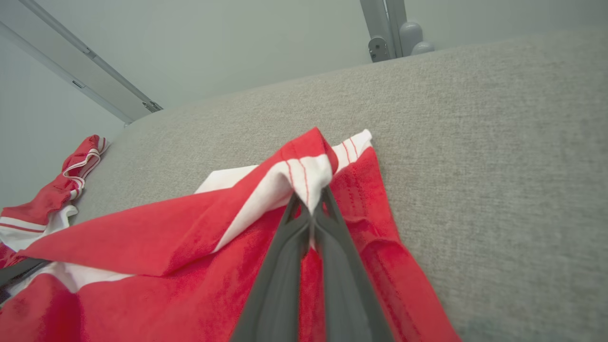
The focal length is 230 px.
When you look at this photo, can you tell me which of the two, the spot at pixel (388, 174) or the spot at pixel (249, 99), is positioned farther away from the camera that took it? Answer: the spot at pixel (249, 99)
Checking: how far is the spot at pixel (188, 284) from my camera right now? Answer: 14.5 centimetres
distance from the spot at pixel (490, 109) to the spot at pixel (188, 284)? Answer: 20.2 centimetres
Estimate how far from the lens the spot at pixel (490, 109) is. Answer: 12.1 centimetres
